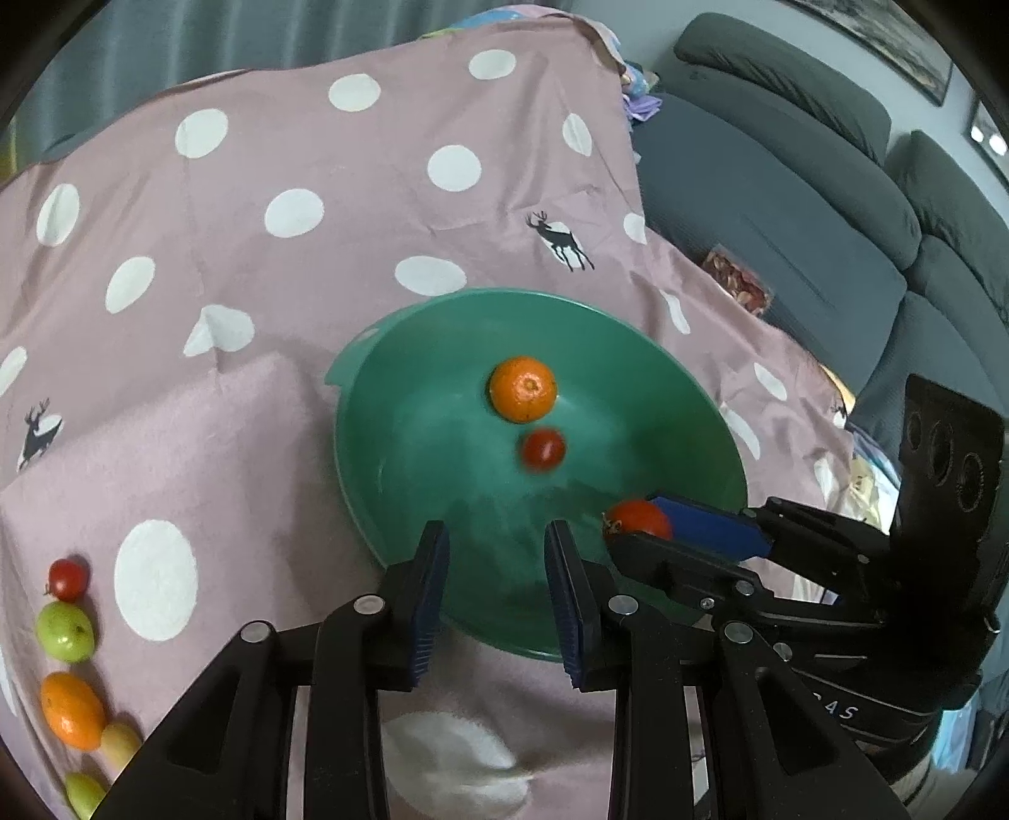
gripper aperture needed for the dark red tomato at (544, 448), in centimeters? 2.8 centimeters
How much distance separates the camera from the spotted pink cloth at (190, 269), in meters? 0.267 meters
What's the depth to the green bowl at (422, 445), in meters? 0.230 meters
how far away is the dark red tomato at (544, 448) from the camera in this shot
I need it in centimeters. 23.1 centimeters
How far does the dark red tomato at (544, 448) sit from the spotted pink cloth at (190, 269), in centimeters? 37.4 centimeters
